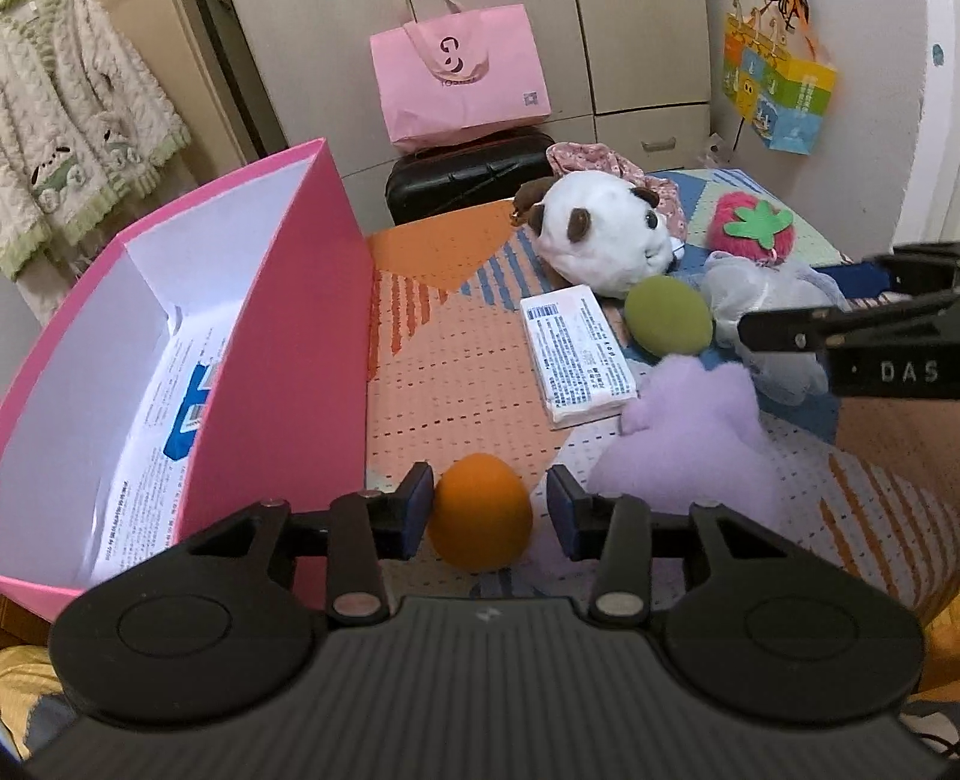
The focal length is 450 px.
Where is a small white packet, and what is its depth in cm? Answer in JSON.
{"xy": [585, 377], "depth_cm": 19.8}
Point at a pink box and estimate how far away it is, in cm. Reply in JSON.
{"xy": [225, 312], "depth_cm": 33.4}
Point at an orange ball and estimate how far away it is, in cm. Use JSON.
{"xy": [481, 521], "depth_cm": 14.9}
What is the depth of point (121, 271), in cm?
26.9
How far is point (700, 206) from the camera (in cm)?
31.9
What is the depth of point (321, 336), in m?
0.20
